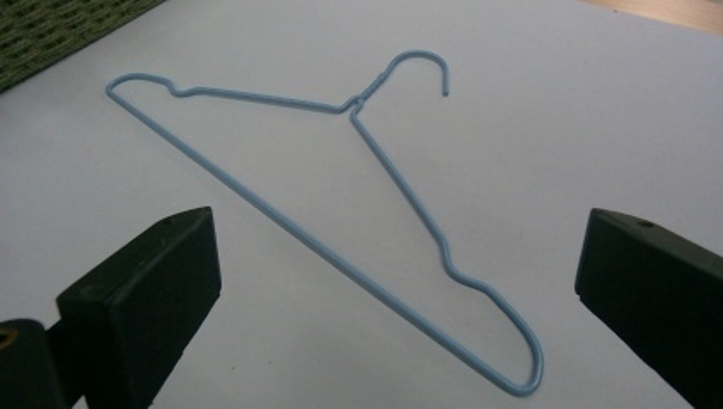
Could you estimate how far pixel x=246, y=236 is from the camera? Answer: 24.0 centimetres
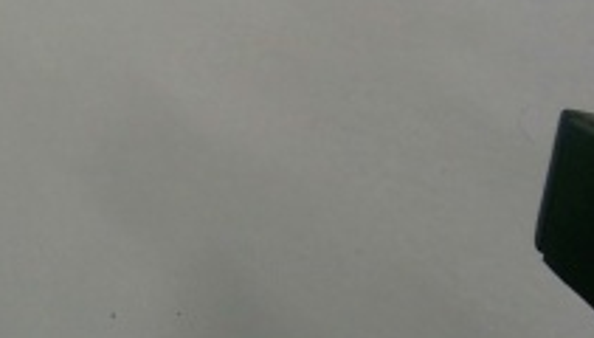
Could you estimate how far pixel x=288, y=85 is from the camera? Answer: 21.3 centimetres
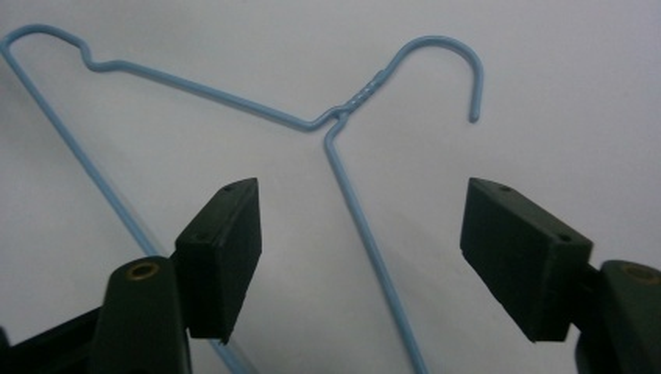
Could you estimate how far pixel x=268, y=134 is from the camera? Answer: 18.0 centimetres
